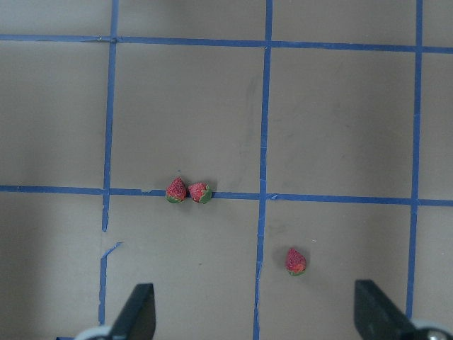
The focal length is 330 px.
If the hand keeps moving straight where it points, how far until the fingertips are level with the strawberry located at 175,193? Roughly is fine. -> Roughly 32 cm.
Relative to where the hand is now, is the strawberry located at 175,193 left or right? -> Left.
